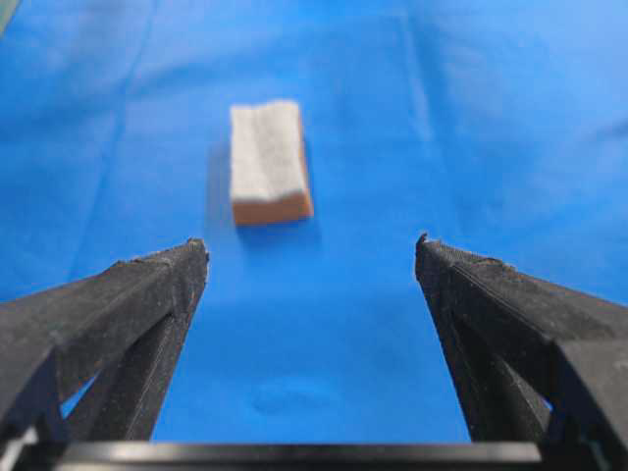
distance from camera to pixel (330, 358) (meters):
0.38
pixel (278, 31) depth (meters):
0.64
direct distance pixel (579, 246)–pixel (585, 138) (meters):
0.12
range to pixel (111, 179) (meters):
0.50
